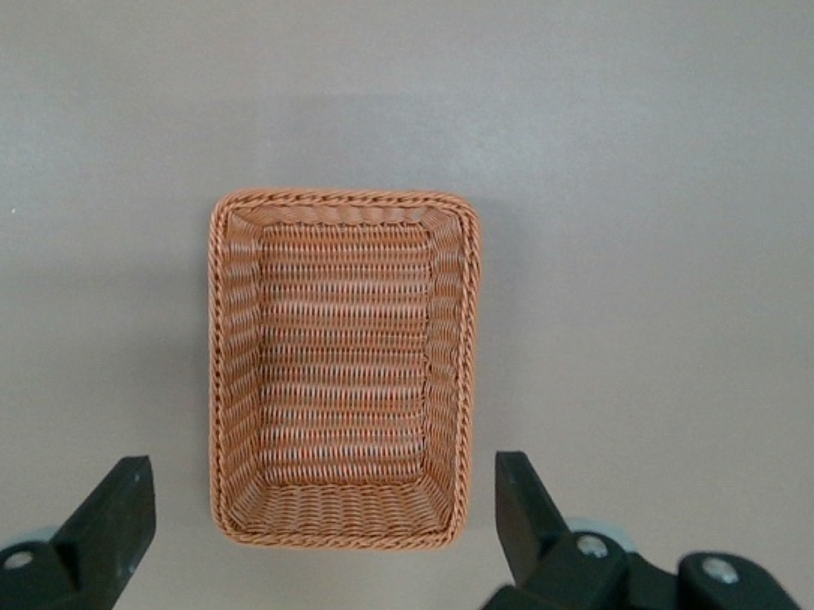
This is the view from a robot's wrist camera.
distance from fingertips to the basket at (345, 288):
42.0 cm
